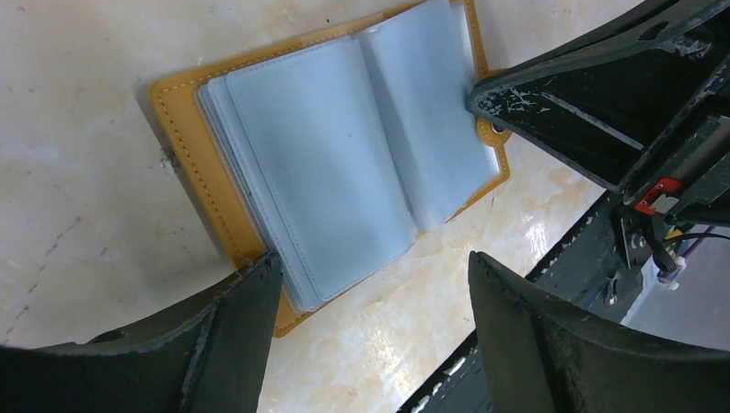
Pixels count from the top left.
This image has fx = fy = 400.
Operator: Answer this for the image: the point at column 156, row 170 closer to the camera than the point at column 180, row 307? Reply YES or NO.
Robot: NO
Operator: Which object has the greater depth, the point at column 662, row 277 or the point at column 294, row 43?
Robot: the point at column 662, row 277
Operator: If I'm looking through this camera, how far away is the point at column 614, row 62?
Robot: 15.4 centimeters
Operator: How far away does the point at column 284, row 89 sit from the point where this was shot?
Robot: 14.4 centimeters
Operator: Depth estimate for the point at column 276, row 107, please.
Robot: 14.4 centimeters
